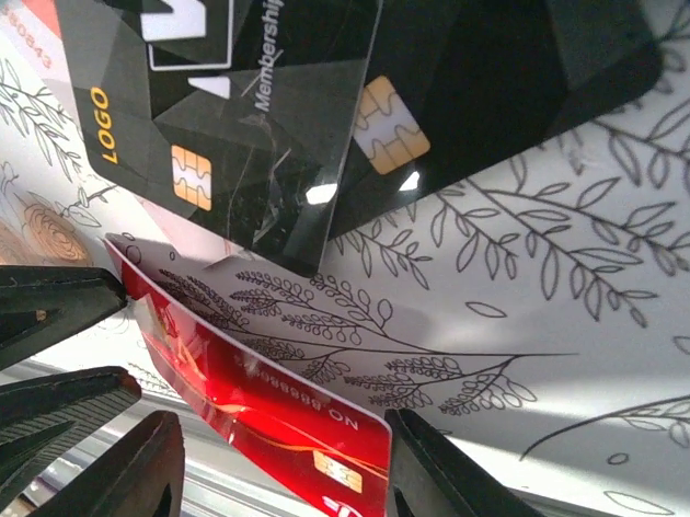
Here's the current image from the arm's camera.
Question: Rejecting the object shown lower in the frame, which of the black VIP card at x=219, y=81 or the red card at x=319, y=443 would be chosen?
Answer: the black VIP card

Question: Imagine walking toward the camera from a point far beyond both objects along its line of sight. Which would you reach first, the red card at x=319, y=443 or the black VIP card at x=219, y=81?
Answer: the red card

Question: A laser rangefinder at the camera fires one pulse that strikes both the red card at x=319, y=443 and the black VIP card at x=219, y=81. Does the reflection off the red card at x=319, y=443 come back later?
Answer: yes

